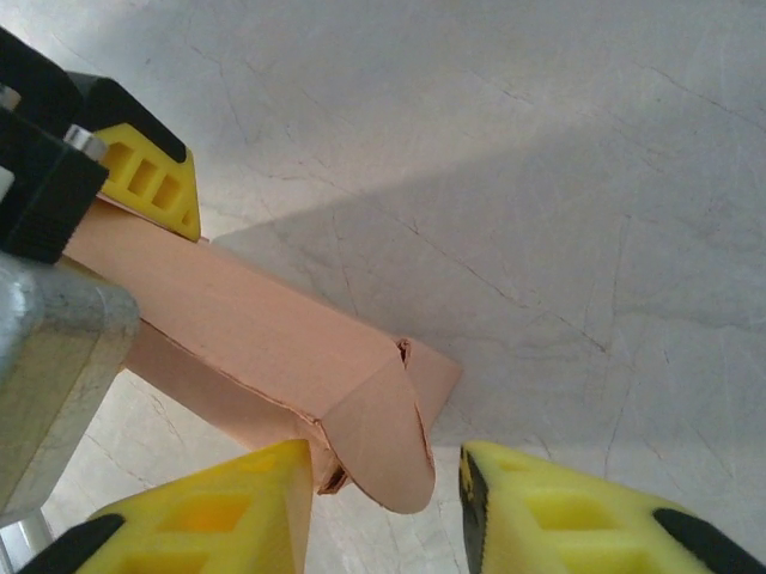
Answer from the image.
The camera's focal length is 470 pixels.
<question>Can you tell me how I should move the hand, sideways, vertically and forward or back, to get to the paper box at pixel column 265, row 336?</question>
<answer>The paper box at pixel column 265, row 336 is 2.6 cm left, 1.9 cm up and 1.8 cm forward.</answer>
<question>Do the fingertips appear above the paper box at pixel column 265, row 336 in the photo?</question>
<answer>No.</answer>
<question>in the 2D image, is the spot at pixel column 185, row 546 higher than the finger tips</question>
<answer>No.</answer>
